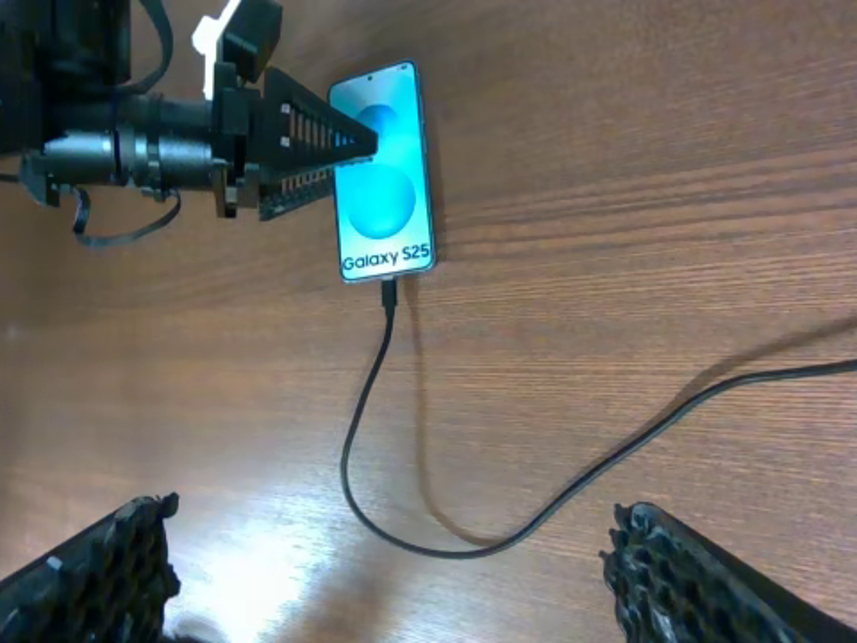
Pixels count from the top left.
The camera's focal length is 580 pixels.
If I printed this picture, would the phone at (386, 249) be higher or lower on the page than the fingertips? higher
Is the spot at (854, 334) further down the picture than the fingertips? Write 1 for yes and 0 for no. 0
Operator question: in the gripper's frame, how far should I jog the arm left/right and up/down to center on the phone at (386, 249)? 1 mm to the left, 52 mm down
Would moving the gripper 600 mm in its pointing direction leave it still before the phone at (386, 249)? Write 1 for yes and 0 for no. 0
